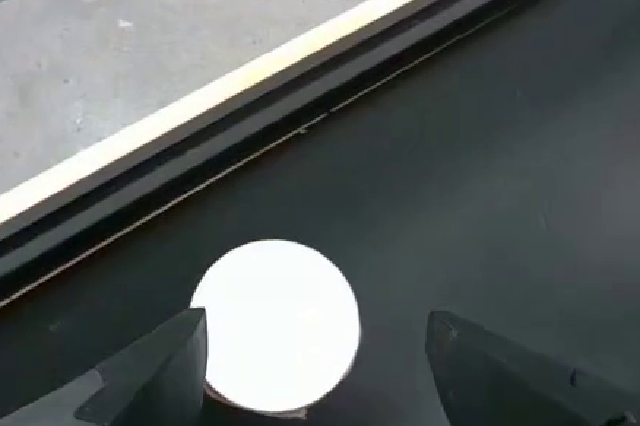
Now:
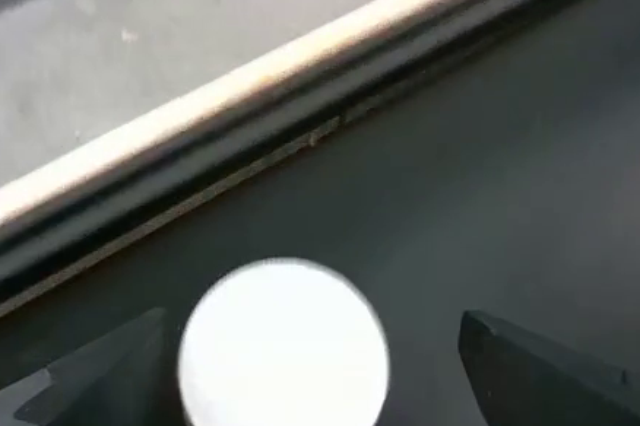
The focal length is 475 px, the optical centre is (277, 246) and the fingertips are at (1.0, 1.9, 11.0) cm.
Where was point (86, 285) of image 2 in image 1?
[100, 265]
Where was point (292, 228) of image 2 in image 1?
[285, 210]
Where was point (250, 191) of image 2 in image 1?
[245, 178]
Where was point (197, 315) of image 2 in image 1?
[199, 290]
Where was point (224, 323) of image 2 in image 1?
[224, 292]
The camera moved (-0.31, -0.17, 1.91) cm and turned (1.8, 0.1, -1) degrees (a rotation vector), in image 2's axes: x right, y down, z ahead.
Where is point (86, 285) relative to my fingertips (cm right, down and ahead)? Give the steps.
In image 1: (100, 265)
Lens distortion: small
Corrected for the turn = (100, 265) rotated by (-1.8, -0.1, 1) degrees = (98, 277)
Parallax in x = 98 - 86 = 12 px
Pixels from centre = 98 - 277 = -179 px
Depth = (focal length × move right - pixels from centre × move ahead) / parallax = (475 × (-0.31) - (-179) × 1.91) / 12 = (-147.25 - (-341.89)) / 12 = 194.64 / 12 = 16.2 cm
Right of the camera = (x - centre x) × depth / focal length = (86 - 277) × 16.2 / 475 = -6.5 cm
Down from the camera = (y - centre y) × depth / focal length = (285 - 246) × 16.2 / 475 = 1.3 cm
From the fingertips = (right, down, depth) - fingertips = (-6.5, 1.3, 16.2) - (1.0, 1.9, 11.0) = (-7.5, -0.6, 5.2) cm
Between the fingers? no
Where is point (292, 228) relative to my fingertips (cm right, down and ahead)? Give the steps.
In image 1: (285, 210)
Lens distortion: small
Corrected for the turn = (285, 210) rotated by (-1.8, -0.1, 1) degrees = (285, 225)
Parallax in x = 285 - 292 = -7 px, too small to triangulate
Depth by eye ≈ 18.2 cm
Right of the camera = (x - centre x) × depth / focal length = (292 - 277) × 18.2 / 475 = 0.6 cm
Down from the camera = (y - centre y) × depth / focal length = (228 - 246) × 18.2 / 475 = -0.7 cm
From the fingertips = (right, down, depth) - fingertips = (0.6, -0.7, 18.2) - (1.0, 1.9, 11.0) = (-0.4, -2.6, 7.2) cm
Between the fingers? no
